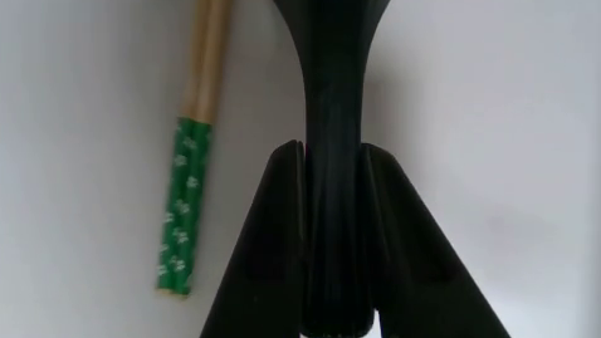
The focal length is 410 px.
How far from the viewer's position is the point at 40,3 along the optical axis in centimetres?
16.9

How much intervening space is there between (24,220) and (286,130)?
4.82 inches

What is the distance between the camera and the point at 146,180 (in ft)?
0.60

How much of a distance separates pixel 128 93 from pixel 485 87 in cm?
16.0

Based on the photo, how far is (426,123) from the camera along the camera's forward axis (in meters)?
0.19

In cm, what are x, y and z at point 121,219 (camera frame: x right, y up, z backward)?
(-8.1, -2.3, -18.5)

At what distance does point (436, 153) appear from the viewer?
18.9cm

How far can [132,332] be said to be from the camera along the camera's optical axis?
19.0cm

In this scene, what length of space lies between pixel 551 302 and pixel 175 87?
0.20m

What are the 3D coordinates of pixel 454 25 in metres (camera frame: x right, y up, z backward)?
(0.069, 0.064, -0.183)

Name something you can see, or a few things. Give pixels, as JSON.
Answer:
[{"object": "black spoon-like utensil", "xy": [332, 92]}]

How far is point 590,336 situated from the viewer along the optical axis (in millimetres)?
195

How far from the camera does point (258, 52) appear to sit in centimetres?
17.4

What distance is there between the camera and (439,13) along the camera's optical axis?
18.2 cm
